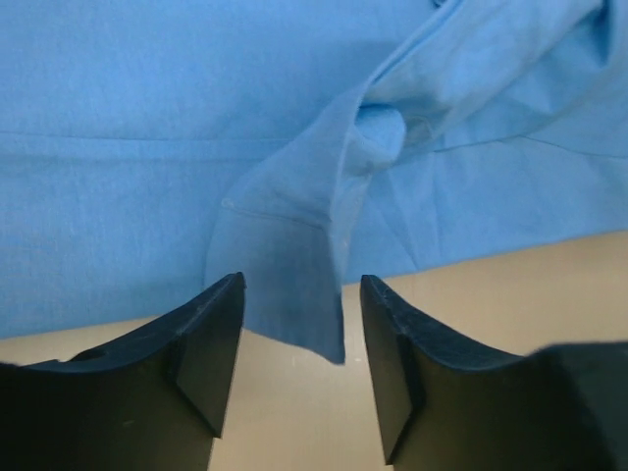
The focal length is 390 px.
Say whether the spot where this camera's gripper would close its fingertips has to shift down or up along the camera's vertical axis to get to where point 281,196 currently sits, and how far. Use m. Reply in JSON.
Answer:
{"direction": "up", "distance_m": 0.033}

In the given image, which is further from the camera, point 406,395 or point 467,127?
point 467,127

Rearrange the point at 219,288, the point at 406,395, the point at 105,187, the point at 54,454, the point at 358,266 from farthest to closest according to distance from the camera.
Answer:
1. the point at 358,266
2. the point at 105,187
3. the point at 219,288
4. the point at 406,395
5. the point at 54,454

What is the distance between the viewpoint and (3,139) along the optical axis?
0.170 m

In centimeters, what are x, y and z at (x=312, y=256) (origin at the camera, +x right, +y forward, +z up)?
(-0.2, 14.6, -0.6)

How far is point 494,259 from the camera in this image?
25.5cm

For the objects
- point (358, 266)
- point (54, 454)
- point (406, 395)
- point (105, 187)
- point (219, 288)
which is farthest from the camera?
point (358, 266)

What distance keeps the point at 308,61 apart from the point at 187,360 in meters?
0.180

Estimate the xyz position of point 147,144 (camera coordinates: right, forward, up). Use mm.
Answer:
(-83, 188, 47)

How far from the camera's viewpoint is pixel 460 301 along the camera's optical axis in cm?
24.7

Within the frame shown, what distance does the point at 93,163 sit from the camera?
0.594ft

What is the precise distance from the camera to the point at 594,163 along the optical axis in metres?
0.270

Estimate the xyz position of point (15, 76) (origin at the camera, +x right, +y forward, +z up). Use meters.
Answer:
(-0.137, 0.172, 0.075)

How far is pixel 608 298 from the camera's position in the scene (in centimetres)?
28.5

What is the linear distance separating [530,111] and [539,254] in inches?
3.83

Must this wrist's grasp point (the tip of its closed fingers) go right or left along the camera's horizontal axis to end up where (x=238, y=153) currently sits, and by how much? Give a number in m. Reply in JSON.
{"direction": "left", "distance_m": 0.035}

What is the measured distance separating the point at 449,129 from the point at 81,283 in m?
0.217

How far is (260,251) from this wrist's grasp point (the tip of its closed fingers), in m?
0.026

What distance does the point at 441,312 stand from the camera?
9.58 inches

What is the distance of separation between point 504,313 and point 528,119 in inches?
5.11

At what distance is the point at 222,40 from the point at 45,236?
0.425 feet

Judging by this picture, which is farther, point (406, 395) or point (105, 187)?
point (105, 187)

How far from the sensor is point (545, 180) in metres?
0.255

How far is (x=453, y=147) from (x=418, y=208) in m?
0.045

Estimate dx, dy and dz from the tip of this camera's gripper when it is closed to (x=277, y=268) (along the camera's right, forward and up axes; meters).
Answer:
(-0.011, 0.010, 0.005)

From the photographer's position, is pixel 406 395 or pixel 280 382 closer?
pixel 406 395

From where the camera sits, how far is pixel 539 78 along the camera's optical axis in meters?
0.249
